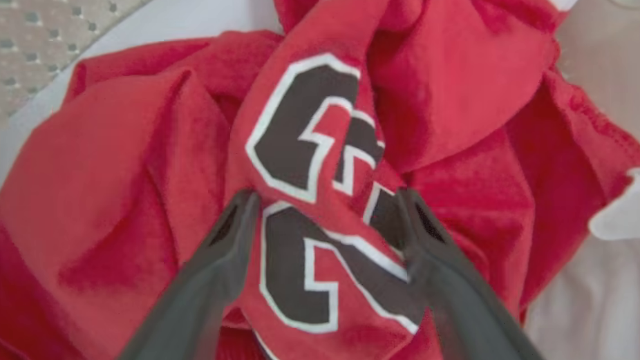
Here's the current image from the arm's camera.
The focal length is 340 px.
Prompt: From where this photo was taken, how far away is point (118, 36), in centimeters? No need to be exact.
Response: Close to 15 cm.

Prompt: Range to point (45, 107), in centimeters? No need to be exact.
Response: It's roughly 14 cm from the lens.

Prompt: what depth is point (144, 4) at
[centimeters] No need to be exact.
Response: 16 cm from the camera.

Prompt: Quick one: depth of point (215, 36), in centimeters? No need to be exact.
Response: Maybe 15 cm.

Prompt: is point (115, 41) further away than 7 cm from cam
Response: Yes

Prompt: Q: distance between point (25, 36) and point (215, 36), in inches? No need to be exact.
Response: It comes to 3 in.

